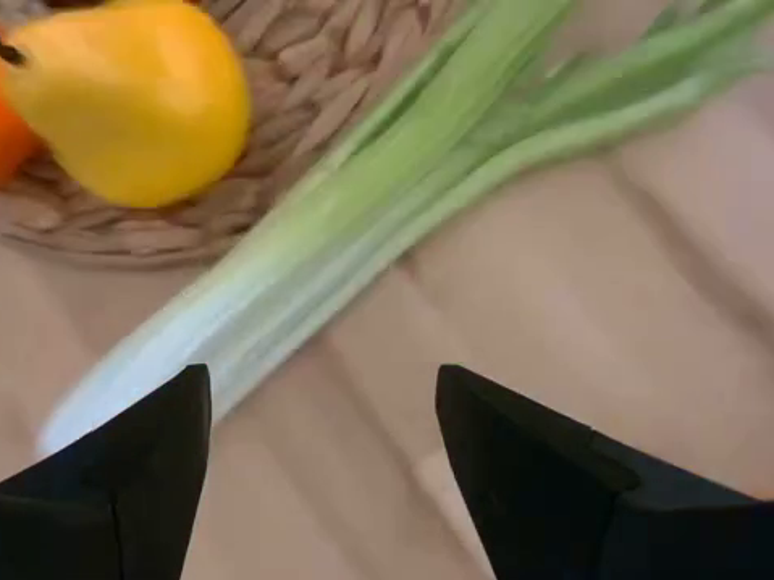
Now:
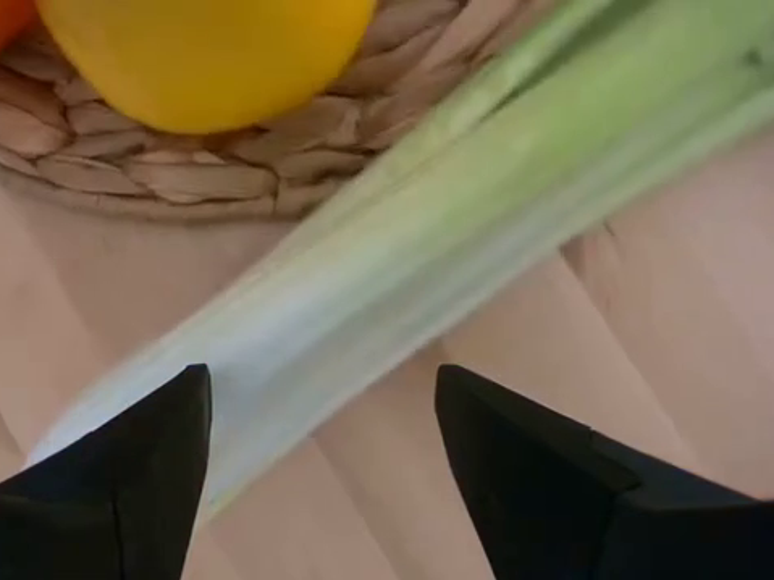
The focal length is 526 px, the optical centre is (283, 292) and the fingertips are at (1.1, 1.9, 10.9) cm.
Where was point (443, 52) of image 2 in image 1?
[307, 144]
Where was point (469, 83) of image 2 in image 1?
[315, 165]
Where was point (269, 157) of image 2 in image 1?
[200, 220]
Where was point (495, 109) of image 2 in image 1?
[324, 181]
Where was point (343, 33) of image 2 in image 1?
[231, 141]
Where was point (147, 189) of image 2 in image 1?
[122, 247]
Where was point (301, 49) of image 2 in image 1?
[203, 150]
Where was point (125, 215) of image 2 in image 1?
[108, 266]
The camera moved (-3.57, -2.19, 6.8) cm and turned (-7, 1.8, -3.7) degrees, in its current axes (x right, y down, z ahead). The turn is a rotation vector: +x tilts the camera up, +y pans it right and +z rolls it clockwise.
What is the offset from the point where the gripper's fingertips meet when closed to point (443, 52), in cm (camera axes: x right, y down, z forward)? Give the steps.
Match in image 1: (307, 144)
Lens distortion: small
With the camera's turn undone = (307, 144) rotated by (7, -1.8, 3.7) degrees = (303, 74)
Parallax in x = 303 − 443 = -140 px
Pixels from centre = 303 − 283 = 20 px
Depth = (focal length × move right − pixels from centre × move ahead) ÷ parallax = (526 × (-3.57) − 20 × 6.8) ÷ (-140) = (-1877.82 − 136) ÷ (-140) = -2013.82 ÷ (-140) = 14.4 cm
Right of the camera = (x − centre x) × depth ÷ focal length = (443 − 283) × 14.4 ÷ 526 = 4.4 cm
Down from the camera = (y − centre y) × depth ÷ focal length = (52 − 292) × 14.4 ÷ 526 = -6.6 cm
Offset = (right, down, depth) − fingertips = (4.4, -6.6, 14.4) − (1.1, 1.9, 10.9) = (3.3, -8.5, 3.5) cm
If I closed now, would that point be between the fingertips? no
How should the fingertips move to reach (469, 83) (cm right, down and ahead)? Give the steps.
Match in image 1: (315, 165)
Lens distortion: small
With the camera's turn undone = (315, 165) rotated by (7, -1.8, 3.7) degrees = (310, 97)
Parallax in x = 310 − 469 = -159 px
Pixels from centre = 310 − 283 = 27 px
Depth = (focal length × move right − pixels from centre × move ahead) ÷ parallax = (526 × (-3.57) − 27 × 6.8) ÷ (-159) = (-1877.82 − 183.6) ÷ (-159) = -2061.42 ÷ (-159) = 13.0 cm
Right of the camera = (x − centre x) × depth ÷ focal length = (469 − 283) × 13.0 ÷ 526 = 4.6 cm
Down from the camera = (y − centre y) × depth ÷ focal length = (83 − 292) × 13.0 ÷ 526 = -5.2 cm
Offset = (right, down, depth) − fingertips = (4.6, -5.2, 13.0) − (1.1, 1.9, 10.9) = (3.5, -7.1, 2.1) cm
If I closed now, would that point be between the fingertips? no
